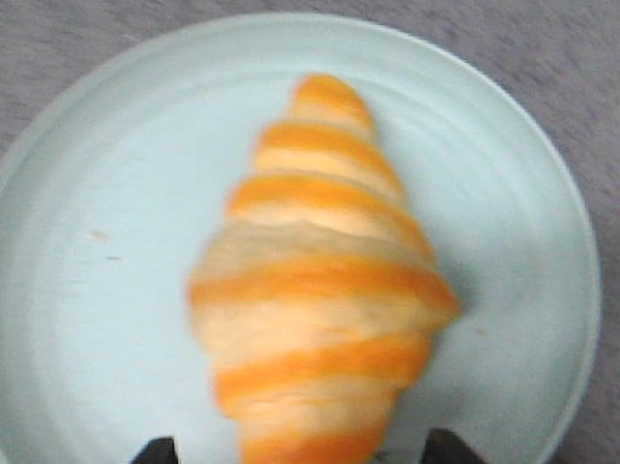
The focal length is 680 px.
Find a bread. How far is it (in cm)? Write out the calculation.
Position in the image: (314, 306)
Edges: (206, 247), (420, 376)
Apparent size = √((420 − 206)² + (376 − 247)²) = 250 px
Real size ≈ 7.6 cm
Depth = focal length × real size ÷ apparent size = 680 × 7.6 ÷ 250 = 20.7 cm
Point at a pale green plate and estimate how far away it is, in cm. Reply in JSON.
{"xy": [49, 286], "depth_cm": 24.4}
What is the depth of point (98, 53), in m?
0.286
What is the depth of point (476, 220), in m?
0.249
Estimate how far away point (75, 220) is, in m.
0.253
